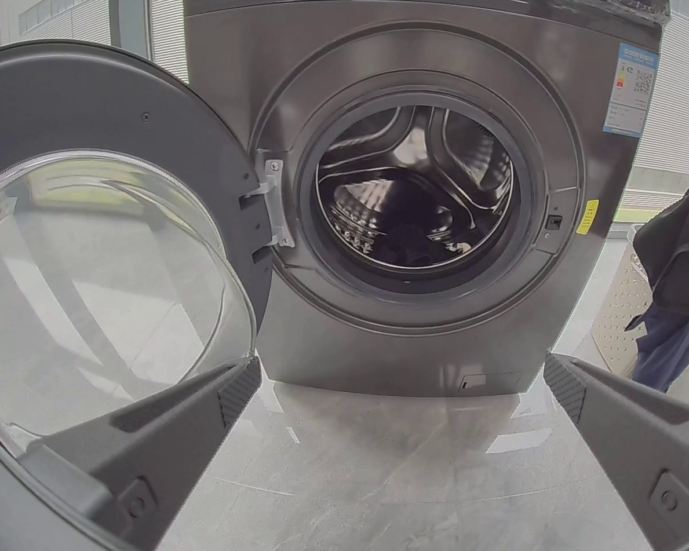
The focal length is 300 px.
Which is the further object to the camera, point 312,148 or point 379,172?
point 379,172

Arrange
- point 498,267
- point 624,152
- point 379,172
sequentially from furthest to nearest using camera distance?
point 379,172
point 498,267
point 624,152

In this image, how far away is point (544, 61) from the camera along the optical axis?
0.715 feet

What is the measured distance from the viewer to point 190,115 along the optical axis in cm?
24.3

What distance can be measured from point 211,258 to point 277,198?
0.533 ft

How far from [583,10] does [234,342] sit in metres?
0.506

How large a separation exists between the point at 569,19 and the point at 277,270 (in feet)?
1.689

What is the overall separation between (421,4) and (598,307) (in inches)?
40.62

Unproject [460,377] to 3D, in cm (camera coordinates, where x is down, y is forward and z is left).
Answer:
(21.7, 59.0, -22.9)

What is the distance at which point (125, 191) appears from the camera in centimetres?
22.1

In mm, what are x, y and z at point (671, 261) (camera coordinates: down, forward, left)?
(9, 263, -431)

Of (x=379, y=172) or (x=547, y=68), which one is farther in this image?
(x=379, y=172)

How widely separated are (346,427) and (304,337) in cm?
23.3

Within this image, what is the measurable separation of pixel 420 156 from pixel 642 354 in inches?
26.54

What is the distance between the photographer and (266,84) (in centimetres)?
29.9

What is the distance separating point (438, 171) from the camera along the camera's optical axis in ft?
1.978

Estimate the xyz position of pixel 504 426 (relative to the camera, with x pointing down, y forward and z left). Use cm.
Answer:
(34.9, 58.9, -33.3)

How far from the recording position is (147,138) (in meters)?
0.222

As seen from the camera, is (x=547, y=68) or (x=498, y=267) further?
(x=498, y=267)

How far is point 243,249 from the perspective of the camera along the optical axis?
0.365 meters

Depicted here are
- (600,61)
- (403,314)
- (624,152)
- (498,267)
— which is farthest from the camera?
(403,314)

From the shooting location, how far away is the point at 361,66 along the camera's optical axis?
0.893 ft

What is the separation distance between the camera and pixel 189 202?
11.04 inches
